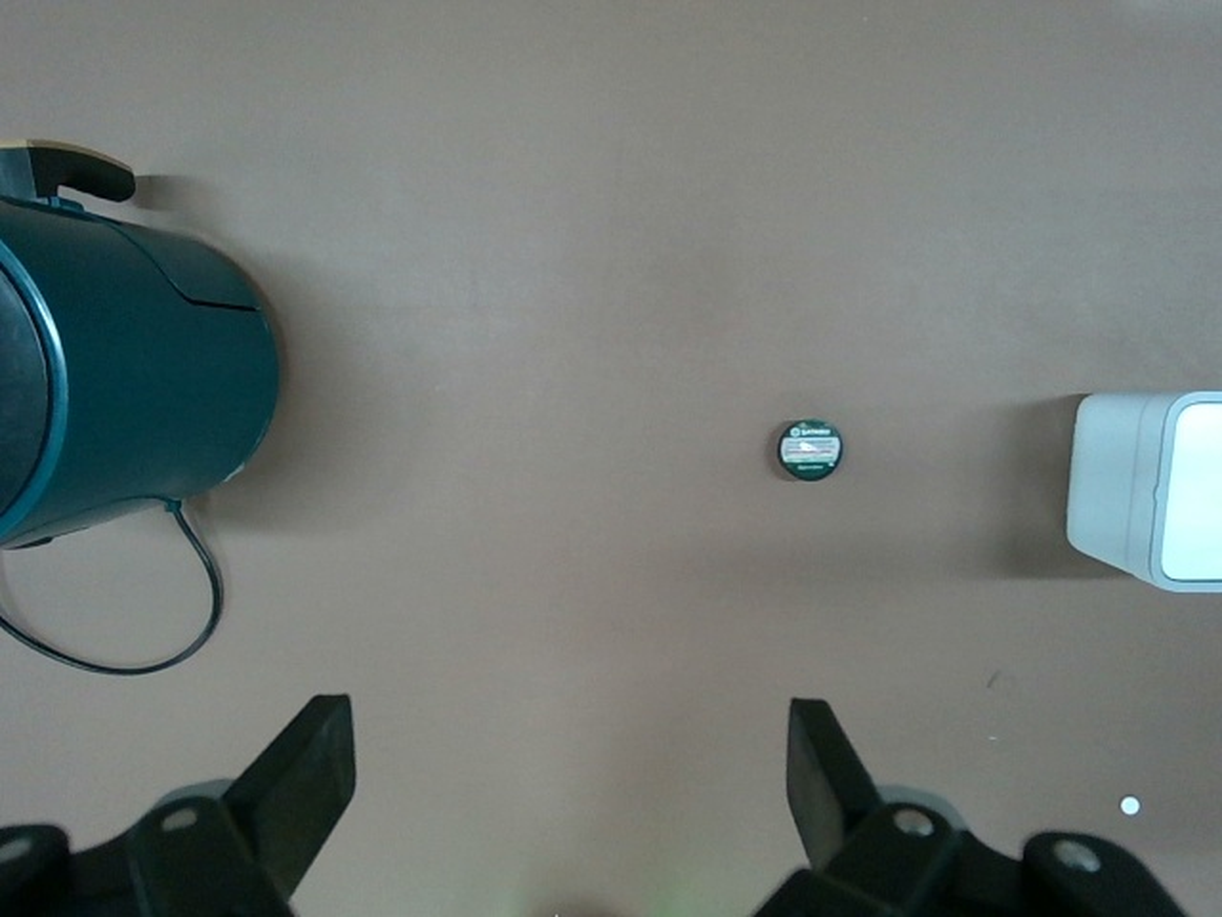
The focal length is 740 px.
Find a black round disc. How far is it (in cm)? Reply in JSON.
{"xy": [808, 451], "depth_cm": 63.3}
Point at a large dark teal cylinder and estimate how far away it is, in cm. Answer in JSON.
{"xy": [115, 383], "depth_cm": 43.1}
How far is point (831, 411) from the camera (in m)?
0.649
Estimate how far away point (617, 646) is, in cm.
67.8
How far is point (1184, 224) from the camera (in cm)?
62.5
